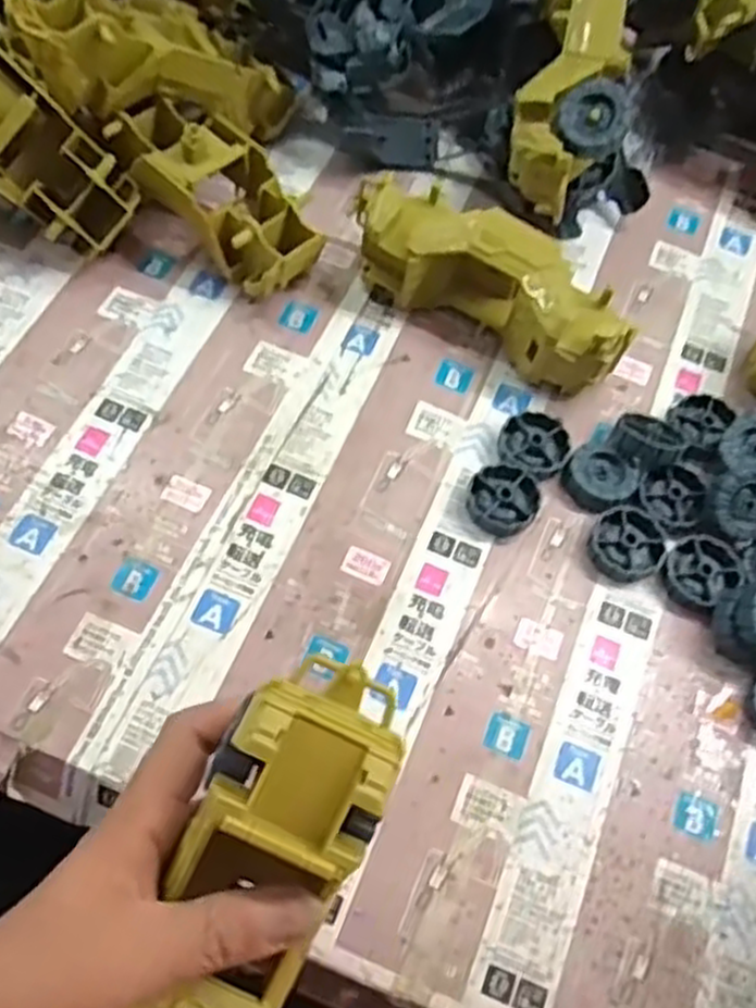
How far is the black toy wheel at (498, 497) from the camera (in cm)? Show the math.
Edges: (465, 501), (540, 501)
Actual span: about 4.1 cm
Span in the image = 540 - 465 = 75 px
Focal length: about 850 px
Distance = focal length * actual span / span in the image = 850 * 4.1 / 75 = 46.5 cm
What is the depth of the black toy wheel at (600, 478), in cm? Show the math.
Edges: (570, 457), (630, 497)
Actual span: about 4.0 cm
Span in the image = sqrt((630 - 570)^2 + (497 - 457)^2) = 72 px
Distance = focal length * actual span / span in the image = 850 * 4.0 / 72 = 47.2 cm
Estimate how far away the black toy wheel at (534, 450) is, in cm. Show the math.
Edges: (501, 429), (566, 461)
Actual span: about 4.1 cm
Span in the image = sqrt((566 - 501)^2 + (461 - 429)^2) = 72 px
Distance = focal length * actual span / span in the image = 850 * 4.1 / 72 = 48.4 cm
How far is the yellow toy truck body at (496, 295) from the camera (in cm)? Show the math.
Edges: (355, 205), (621, 355)
Actual span: about 17.5 cm
Span in the image = sqrt((621 - 355)^2 + (355 - 205)^2) = 305 px
Distance = focal length * actual span / span in the image = 850 * 17.5 / 305 = 48.8 cm
